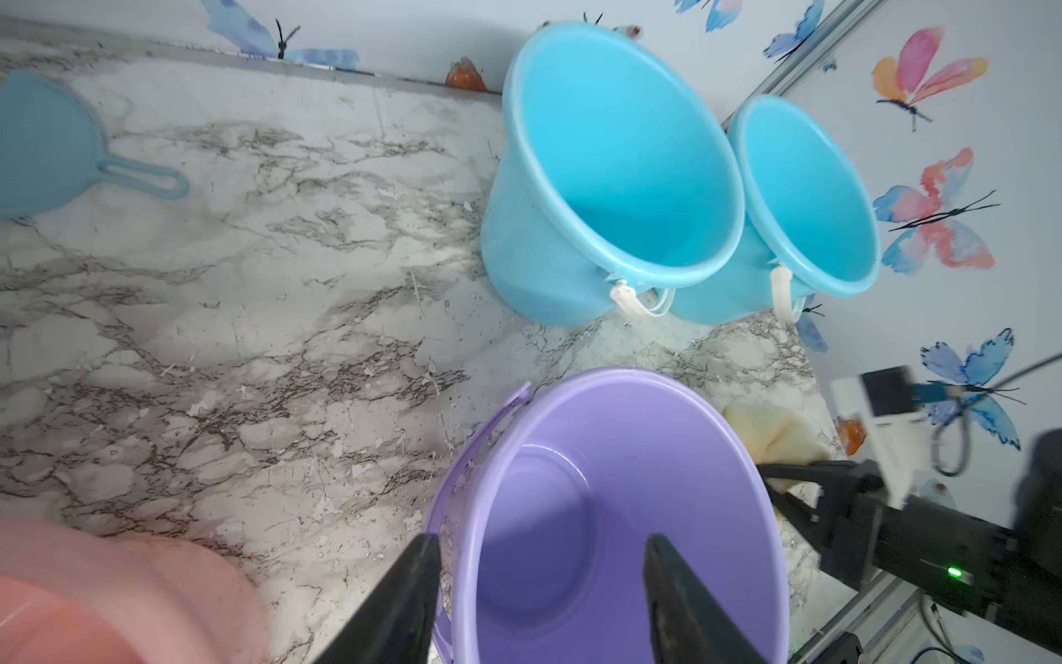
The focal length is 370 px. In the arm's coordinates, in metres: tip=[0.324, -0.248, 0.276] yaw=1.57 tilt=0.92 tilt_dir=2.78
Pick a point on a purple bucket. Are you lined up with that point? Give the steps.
Purple bucket: at (617, 460)
Spot straight below the gripper: (409, 510)
Gap right in the picture ~ 0.156 m
Gap up in the picture ~ 0.037 m
Picture right, in the arm's axes = (cos(yaw), sin(yaw)) = (cos(1.57), sin(1.57)) = (0.001, 1.000)
Picture up, in the arm's axes = (-sin(yaw), cos(yaw)) = (-1.000, 0.001)
Move = gap right * picture right + gap up * picture up = 0.156 * (0.001, 1.000) + 0.037 * (-1.000, 0.001) = (-0.037, 0.156) m
Goal = tip + move = (0.324, -0.248) + (-0.037, 0.156) = (0.287, -0.092) m
Distance to move = sqrt((-0.037)**2 + 0.156**2) = 0.160 m
Lined up (within 0.02 m)? 0.160 >= 0.02, so no
